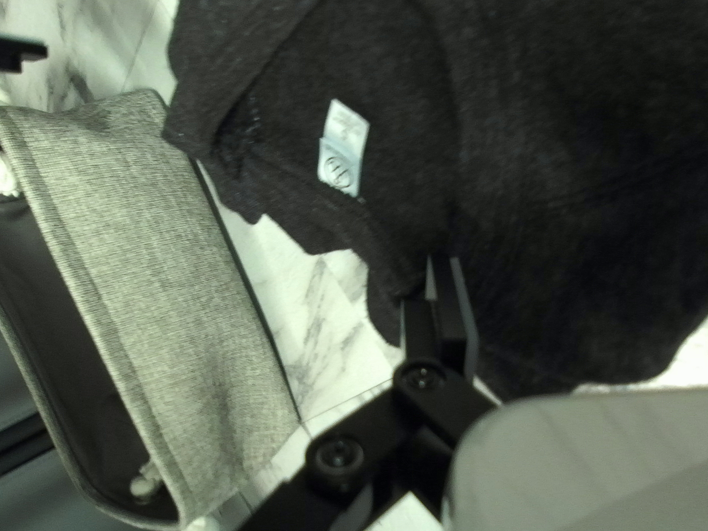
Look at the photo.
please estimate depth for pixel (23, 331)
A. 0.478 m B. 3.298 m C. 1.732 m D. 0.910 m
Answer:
A.
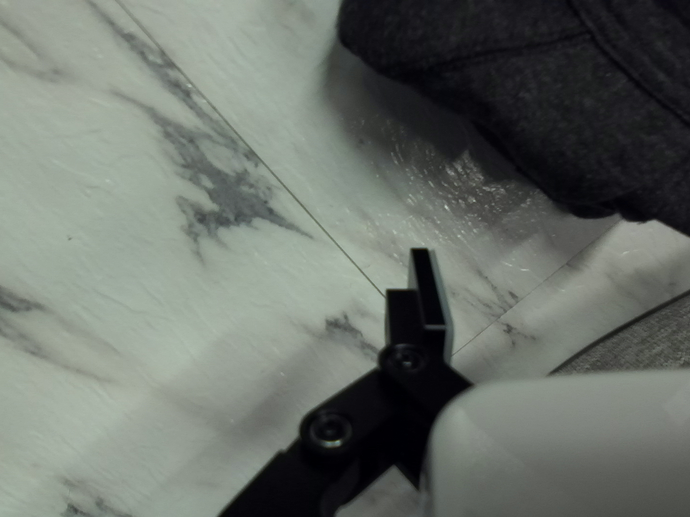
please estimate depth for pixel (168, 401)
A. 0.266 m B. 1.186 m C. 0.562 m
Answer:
A.
